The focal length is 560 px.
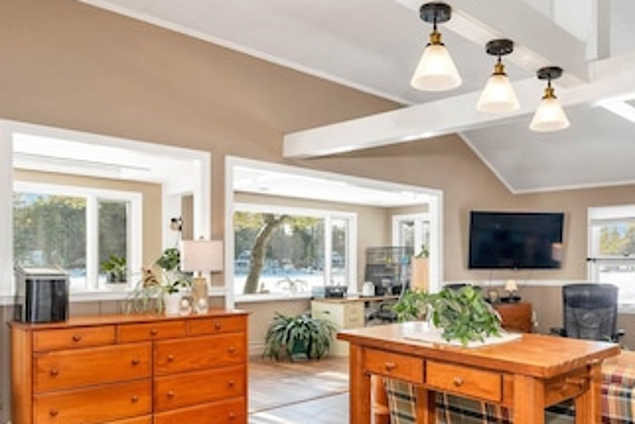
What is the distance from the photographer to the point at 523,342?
2.39m

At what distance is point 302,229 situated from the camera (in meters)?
8.58

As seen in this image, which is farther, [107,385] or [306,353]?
[306,353]

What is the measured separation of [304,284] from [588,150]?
4.48 metres

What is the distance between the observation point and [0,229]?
3.74m

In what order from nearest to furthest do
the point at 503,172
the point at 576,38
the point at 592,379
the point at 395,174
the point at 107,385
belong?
the point at 592,379 → the point at 576,38 → the point at 107,385 → the point at 395,174 → the point at 503,172

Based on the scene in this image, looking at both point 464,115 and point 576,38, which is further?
point 464,115

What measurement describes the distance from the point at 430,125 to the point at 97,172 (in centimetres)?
441

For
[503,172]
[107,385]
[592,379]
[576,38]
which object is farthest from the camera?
[503,172]

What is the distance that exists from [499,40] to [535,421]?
1.63 meters

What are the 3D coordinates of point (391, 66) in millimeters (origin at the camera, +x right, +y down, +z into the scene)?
(702, -1292, 5013)

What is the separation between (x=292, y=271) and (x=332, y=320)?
1215 millimetres

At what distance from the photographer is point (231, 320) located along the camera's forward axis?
13.1 feet

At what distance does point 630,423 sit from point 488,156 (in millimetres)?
4805

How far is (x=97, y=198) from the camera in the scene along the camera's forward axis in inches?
288

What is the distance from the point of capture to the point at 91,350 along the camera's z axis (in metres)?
3.46

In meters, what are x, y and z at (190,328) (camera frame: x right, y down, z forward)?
(-0.79, 0.77, 3.80)

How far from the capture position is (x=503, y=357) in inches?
78.5

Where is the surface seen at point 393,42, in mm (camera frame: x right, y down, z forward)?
(651, -1358, 4538)

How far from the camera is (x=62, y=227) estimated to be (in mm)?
7171

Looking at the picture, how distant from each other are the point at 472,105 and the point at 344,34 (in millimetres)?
1319

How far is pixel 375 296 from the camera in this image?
8.21 metres
